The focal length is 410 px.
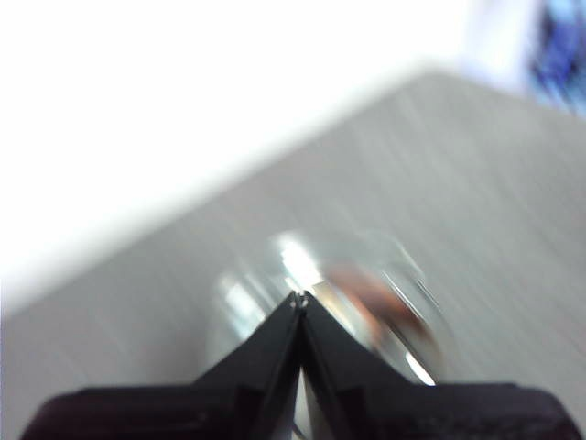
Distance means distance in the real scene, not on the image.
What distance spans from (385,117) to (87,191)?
0.595 metres

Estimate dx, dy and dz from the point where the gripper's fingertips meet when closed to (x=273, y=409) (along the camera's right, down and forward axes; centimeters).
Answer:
(-0.5, 1.1, -4.9)

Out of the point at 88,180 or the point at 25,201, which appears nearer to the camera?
the point at 25,201

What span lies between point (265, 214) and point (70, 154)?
32.2 centimetres

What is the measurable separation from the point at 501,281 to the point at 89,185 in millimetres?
667

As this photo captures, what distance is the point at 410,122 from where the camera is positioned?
863mm

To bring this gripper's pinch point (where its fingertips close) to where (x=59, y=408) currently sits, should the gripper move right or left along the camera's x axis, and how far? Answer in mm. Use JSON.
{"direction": "left", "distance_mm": 31}

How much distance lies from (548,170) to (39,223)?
86.7cm

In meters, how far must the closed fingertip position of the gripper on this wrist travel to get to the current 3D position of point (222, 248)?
0.564

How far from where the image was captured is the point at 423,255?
0.633 meters

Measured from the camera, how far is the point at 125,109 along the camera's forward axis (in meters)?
0.674

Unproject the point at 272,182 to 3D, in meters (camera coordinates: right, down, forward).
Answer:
(-0.052, -0.071, 0.784)

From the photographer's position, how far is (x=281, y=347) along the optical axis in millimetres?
94

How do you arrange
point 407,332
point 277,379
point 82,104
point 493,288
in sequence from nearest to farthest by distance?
point 277,379 → point 407,332 → point 493,288 → point 82,104

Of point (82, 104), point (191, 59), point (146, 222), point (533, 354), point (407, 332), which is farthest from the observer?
point (146, 222)

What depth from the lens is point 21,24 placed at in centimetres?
51.5

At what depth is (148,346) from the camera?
56.9 centimetres

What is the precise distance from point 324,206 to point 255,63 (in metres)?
0.298

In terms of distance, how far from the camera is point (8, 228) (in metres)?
0.657

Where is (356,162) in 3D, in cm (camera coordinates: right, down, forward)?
(10.9, -11.1, 79.8)

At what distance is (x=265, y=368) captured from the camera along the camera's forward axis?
84 millimetres

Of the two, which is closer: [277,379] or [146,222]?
[277,379]

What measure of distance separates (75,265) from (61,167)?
0.528 feet

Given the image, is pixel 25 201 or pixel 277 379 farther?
pixel 25 201

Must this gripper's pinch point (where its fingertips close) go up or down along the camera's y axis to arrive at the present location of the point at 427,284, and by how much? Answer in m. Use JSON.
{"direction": "down", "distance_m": 0.065}

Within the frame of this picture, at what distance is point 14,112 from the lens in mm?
579

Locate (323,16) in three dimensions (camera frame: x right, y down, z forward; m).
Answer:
(0.046, -0.395, 0.807)
